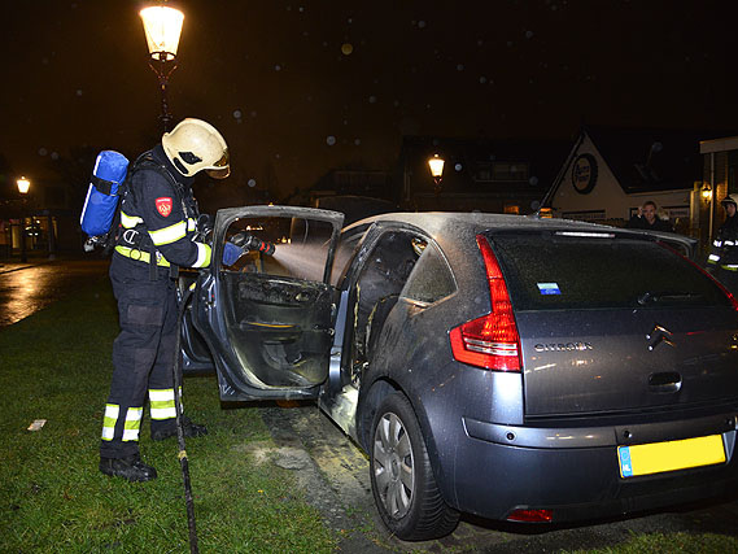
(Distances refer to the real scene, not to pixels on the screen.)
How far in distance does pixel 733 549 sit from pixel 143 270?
3607 mm

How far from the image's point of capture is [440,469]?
2540 millimetres

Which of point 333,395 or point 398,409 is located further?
point 333,395

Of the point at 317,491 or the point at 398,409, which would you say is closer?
the point at 398,409

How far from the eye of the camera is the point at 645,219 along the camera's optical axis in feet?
30.7

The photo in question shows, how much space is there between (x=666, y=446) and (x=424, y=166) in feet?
118

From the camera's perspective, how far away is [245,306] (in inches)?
167

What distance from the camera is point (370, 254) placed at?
12.2ft

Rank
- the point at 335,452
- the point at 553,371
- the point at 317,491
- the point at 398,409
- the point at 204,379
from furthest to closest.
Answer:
the point at 204,379 > the point at 335,452 > the point at 317,491 > the point at 398,409 > the point at 553,371

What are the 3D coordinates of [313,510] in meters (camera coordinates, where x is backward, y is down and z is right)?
(-3.29, 1.32, -0.32)

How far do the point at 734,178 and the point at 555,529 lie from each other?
18237 millimetres

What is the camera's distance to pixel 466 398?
2.44 m

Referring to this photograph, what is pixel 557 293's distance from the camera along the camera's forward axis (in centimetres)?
260

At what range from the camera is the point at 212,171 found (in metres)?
4.10

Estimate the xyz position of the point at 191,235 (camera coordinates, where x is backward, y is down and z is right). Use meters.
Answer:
(-3.89, -0.28, -1.19)

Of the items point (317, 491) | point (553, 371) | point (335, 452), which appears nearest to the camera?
point (553, 371)

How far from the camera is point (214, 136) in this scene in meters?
3.87

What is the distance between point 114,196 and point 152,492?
6.04 ft

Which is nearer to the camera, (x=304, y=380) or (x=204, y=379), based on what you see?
(x=304, y=380)

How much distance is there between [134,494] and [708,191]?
1955 cm

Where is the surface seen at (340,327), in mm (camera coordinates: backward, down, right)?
(-3756, 326, -185)

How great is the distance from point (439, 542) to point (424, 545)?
0.08m

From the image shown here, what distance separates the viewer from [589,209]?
2794 cm
